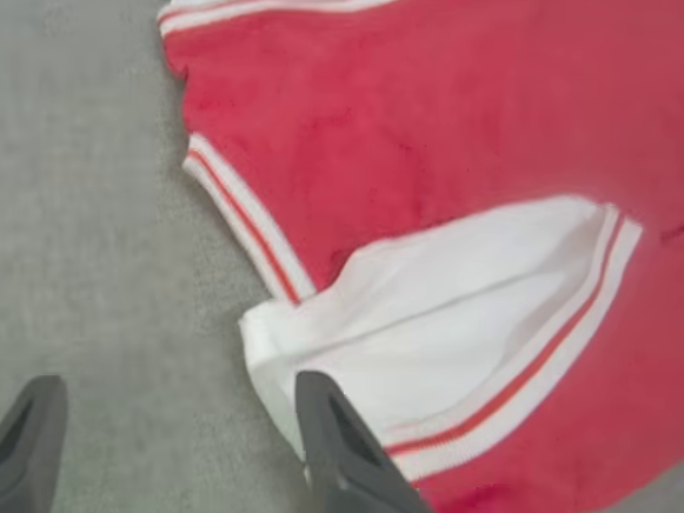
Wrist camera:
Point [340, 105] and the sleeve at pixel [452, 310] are 9.6 centimetres apart.
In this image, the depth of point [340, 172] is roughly 23.1 centimetres.
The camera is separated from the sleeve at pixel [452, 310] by 20.6 centimetres.
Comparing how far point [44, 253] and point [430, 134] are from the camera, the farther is point [430, 134].
